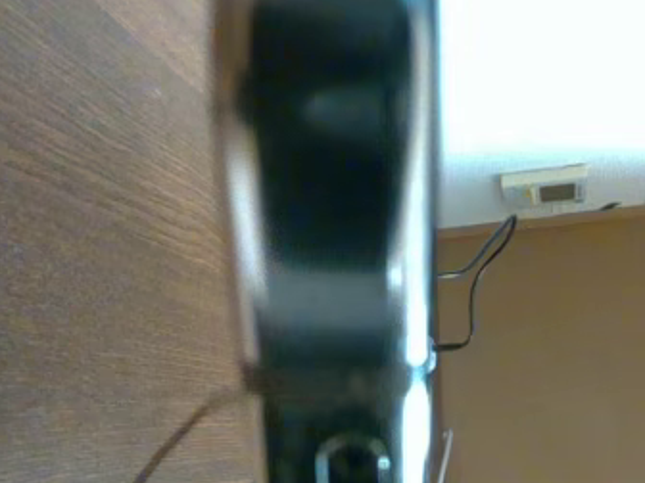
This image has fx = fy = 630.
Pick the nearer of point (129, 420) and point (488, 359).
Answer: point (129, 420)
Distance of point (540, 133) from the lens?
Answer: 797 mm
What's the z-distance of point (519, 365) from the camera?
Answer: 998 mm
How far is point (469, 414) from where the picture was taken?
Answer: 1002 mm
